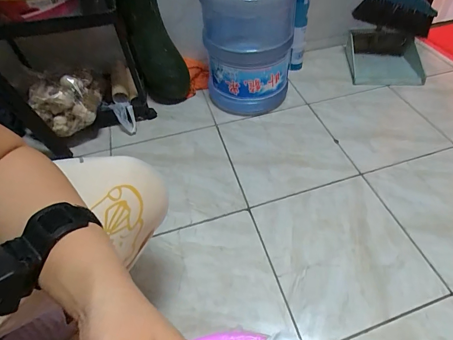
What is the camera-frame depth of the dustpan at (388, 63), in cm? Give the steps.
Edges: (346, 57), (420, 57)
Real size parallel to the image plane ~ 26.9 cm
Size in the image = 420 - 346 = 74 px
Focal length ~ 310 px
Distance = focal length * real size / size in the image = 310 * 26.9 / 74 = 112.7 cm
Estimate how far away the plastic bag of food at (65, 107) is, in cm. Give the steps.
Edges: (27, 102), (102, 102)
Real size parallel to the image plane ~ 19.9 cm
Size in the image = 102 - 27 = 75 px
Distance = focal length * real size / size in the image = 310 * 19.9 / 75 = 82.3 cm
